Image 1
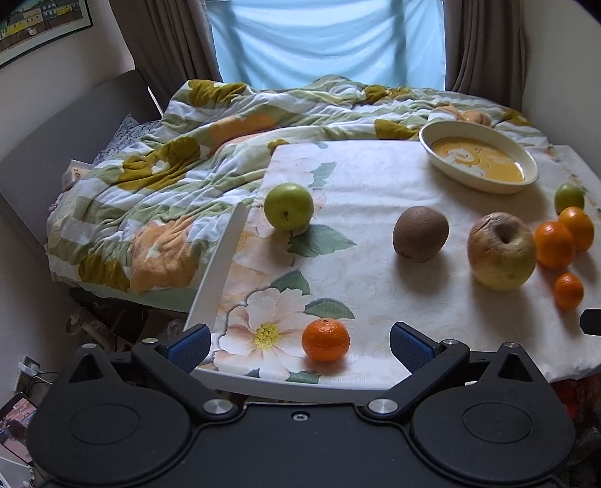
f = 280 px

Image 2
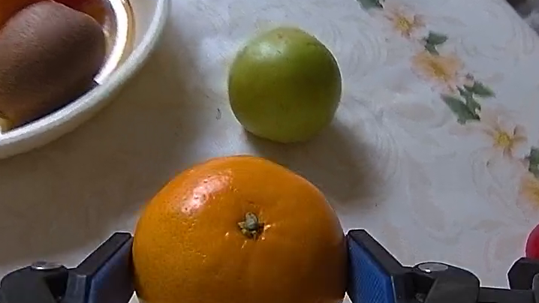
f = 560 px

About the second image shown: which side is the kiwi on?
left
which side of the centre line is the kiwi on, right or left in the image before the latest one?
right
